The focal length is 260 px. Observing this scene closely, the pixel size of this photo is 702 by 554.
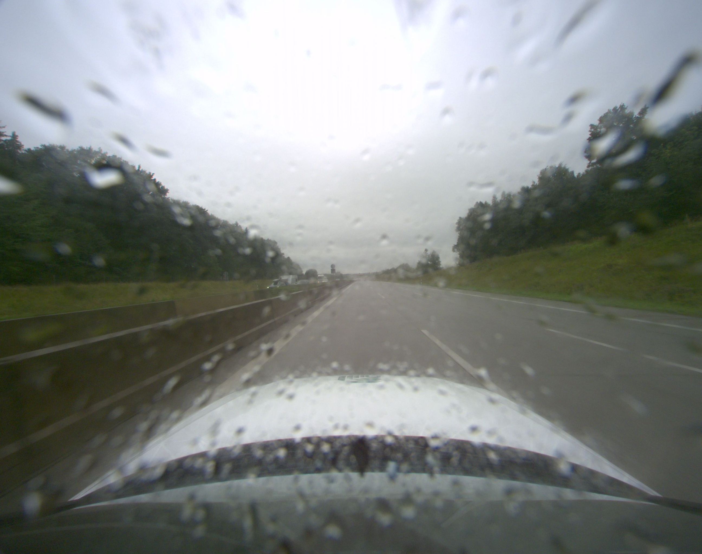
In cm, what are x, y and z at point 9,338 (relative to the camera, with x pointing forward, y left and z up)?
(419, 554, -100)

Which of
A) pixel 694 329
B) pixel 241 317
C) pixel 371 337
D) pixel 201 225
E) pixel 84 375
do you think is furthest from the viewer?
pixel 201 225

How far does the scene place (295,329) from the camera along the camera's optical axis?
777 centimetres

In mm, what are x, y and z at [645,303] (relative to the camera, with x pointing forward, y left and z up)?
(11979, -13216, -1260)

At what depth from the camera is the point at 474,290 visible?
27751 millimetres

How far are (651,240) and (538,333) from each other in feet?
76.2

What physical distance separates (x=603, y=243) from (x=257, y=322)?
32.0 metres

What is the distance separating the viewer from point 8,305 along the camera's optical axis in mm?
19534

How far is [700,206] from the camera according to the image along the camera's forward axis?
86.4 feet

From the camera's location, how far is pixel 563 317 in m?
9.31

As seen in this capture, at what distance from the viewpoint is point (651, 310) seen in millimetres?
10810

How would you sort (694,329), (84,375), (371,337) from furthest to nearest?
(694,329) → (371,337) → (84,375)

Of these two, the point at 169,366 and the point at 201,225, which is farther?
the point at 201,225

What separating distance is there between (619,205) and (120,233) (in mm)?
81382

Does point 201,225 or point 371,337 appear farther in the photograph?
point 201,225

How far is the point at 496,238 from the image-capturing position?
58405 millimetres

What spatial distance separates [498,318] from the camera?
9327mm

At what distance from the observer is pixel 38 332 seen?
458 centimetres

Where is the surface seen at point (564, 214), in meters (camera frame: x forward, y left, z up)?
(44.17, -35.06, 10.20)

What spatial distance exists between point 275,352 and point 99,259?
163 feet

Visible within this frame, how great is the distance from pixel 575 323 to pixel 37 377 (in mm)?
11338

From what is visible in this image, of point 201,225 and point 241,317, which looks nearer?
point 241,317

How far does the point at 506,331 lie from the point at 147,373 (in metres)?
7.64
